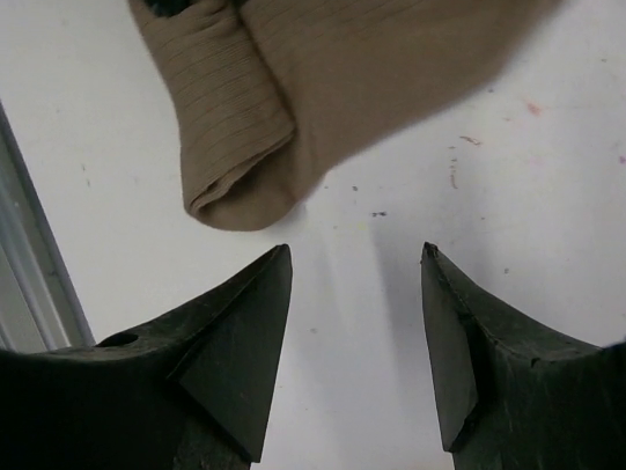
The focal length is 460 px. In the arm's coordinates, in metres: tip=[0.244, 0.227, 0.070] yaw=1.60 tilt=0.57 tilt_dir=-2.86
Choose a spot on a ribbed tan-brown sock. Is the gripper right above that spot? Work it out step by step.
Ribbed tan-brown sock: pixel (390, 22)
Going straight down, the gripper lands at: (381, 198)
Gap right in the image ~ 0.004 m
Gap up in the image ~ 0.074 m
Image right, in the arm's axes = (cos(yaw), sin(yaw)) = (cos(1.60), sin(1.60)) = (-0.029, 1.000)
Image up, in the arm's axes = (-sin(yaw), cos(yaw)) = (-1.000, -0.029)
Move = gap right * image right + gap up * image up = 0.004 * (-0.029, 1.000) + 0.074 * (-1.000, -0.029) = (-0.074, 0.002) m
Target = tip + move = (0.244, 0.227) + (-0.074, 0.002) = (0.170, 0.229) m
Length of the move = sqrt((-0.074)**2 + 0.002**2) = 0.074 m
Lined up (within 0.02 m)? 0.074 >= 0.02, so no
